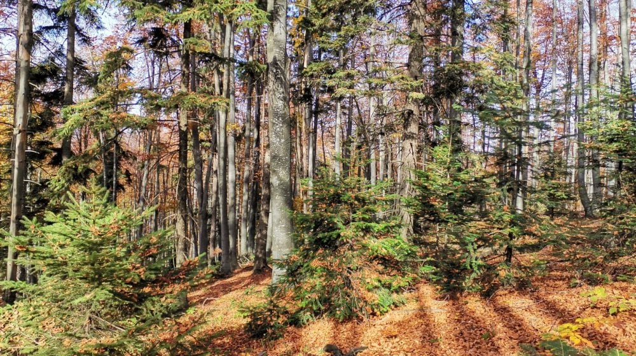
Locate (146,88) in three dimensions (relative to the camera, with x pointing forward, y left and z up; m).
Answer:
(9.56, 4.91, 2.56)

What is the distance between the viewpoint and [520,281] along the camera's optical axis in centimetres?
646

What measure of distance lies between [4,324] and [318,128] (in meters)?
31.6

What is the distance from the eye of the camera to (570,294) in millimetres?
5762

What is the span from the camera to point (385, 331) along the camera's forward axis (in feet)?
17.8

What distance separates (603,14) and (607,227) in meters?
26.1

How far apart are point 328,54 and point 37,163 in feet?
46.7

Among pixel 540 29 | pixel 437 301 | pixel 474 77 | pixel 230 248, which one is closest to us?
pixel 437 301

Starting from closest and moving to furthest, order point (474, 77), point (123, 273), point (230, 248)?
point (123, 273), point (474, 77), point (230, 248)

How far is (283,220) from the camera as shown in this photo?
7707 millimetres

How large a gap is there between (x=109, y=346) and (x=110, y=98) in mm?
7618

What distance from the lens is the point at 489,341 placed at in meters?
4.57

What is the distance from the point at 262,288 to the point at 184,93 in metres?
6.25

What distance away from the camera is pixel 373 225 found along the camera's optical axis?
6.07 m

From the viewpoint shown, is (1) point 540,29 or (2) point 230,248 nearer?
(2) point 230,248

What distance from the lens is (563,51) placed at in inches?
1108

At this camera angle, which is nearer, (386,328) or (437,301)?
(386,328)

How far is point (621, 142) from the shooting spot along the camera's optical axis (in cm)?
645

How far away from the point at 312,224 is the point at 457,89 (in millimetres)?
6462

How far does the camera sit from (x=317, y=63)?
1145 centimetres

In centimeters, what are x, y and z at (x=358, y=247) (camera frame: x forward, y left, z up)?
(614, -74, -128)

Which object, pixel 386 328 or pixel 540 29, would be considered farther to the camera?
pixel 540 29

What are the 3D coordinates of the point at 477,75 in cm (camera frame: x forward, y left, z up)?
(894, -426, 275)
